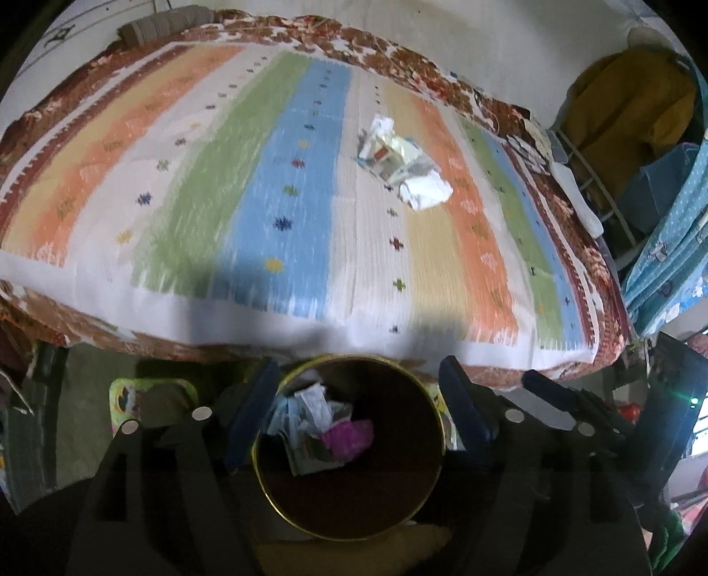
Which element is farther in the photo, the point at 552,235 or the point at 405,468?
the point at 552,235

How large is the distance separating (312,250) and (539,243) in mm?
567

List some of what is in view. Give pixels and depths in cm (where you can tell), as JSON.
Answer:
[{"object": "magenta plastic bag", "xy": [348, 437], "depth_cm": 42.2}, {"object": "striped bedspread", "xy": [288, 200], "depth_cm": 32.1}, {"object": "rack", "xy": [588, 181]}, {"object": "crumpled white paper", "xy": [427, 191], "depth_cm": 42.4}, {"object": "yellowish wrapper", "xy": [387, 151], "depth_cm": 37.4}]

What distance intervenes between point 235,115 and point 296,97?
159 mm

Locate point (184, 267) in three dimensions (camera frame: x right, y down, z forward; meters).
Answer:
(-0.177, -0.026, 0.236)

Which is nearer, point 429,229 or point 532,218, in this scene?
point 429,229

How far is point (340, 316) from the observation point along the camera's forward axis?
0.939 feet

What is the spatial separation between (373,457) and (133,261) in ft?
1.53

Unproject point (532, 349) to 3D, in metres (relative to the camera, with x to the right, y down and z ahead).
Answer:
(0.310, 0.100, 0.406)

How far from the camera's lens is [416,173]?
1.502 ft

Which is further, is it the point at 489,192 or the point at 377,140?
the point at 489,192

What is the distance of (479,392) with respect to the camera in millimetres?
88

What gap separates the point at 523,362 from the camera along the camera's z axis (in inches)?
15.70

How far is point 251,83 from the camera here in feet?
1.40

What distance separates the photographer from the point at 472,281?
1.246ft

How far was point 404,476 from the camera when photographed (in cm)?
33.8

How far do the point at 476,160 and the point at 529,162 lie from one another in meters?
0.46

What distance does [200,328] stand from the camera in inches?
9.29
